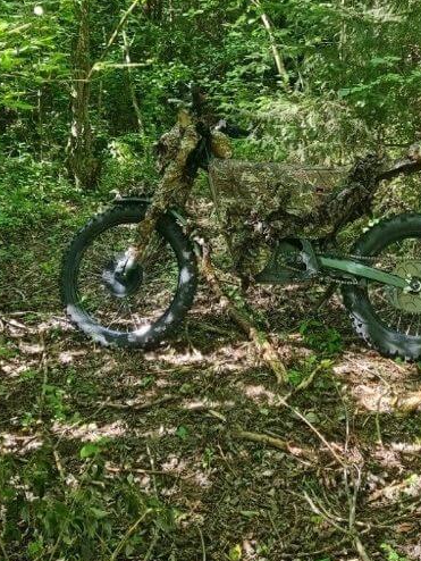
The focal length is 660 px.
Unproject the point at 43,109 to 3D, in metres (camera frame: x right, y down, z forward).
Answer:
(-1.91, -1.97, 7.51)

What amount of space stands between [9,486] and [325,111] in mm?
3247

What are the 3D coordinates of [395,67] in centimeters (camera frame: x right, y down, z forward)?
(129, -148, 433)

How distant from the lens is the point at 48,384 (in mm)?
3350

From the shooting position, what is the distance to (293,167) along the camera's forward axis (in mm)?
3607

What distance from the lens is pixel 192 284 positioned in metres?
3.65

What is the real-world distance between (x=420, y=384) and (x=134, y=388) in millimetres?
1397

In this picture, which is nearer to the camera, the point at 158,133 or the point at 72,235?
the point at 72,235

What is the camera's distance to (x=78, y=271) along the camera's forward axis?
3.83 meters

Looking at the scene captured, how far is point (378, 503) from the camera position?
2607 millimetres

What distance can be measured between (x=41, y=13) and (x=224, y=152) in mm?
1563

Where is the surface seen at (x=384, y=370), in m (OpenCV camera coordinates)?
(0.88, 0.45, 3.37)

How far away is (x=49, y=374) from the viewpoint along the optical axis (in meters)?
3.45

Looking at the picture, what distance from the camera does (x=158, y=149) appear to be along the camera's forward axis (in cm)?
360

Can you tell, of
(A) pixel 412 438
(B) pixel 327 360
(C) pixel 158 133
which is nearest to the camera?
(A) pixel 412 438

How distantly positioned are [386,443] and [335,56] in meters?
2.98

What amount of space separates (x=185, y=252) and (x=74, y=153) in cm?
308

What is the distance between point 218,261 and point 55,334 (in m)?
1.22

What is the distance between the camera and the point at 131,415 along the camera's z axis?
3.15 metres

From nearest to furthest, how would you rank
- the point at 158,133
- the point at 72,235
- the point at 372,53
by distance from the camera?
the point at 372,53 → the point at 72,235 → the point at 158,133

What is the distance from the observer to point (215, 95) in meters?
6.36

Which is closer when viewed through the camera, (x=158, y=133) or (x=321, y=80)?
(x=321, y=80)

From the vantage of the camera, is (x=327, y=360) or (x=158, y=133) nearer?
(x=327, y=360)
